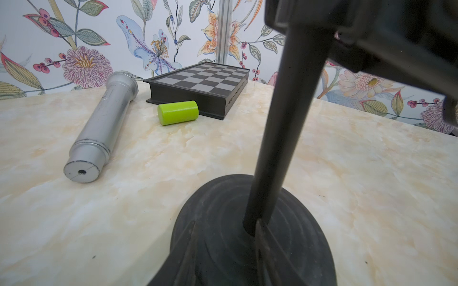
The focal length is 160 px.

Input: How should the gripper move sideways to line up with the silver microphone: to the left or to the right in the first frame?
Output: Left.
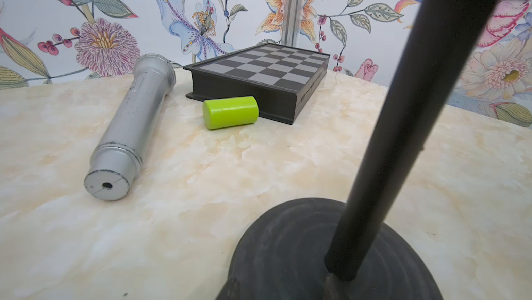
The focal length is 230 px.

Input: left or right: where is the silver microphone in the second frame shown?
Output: Left.
